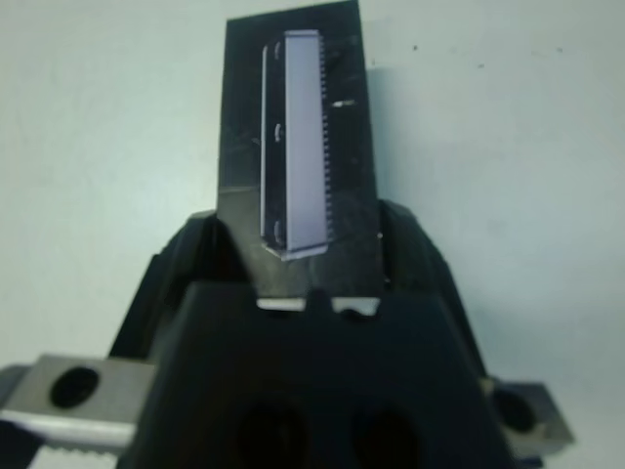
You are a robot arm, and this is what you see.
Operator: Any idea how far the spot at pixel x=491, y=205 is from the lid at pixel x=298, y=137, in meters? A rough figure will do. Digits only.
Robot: 0.11
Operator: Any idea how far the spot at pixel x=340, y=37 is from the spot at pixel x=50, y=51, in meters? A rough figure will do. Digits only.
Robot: 0.21
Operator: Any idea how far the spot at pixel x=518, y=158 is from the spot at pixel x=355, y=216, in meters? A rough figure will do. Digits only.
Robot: 0.11
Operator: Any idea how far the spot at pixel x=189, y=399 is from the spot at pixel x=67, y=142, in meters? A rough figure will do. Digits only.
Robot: 0.21
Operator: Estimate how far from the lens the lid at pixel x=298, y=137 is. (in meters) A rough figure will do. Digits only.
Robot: 0.11
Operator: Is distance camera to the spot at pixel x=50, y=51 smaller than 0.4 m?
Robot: yes
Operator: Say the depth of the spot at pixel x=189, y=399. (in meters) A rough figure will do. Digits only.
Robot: 0.04
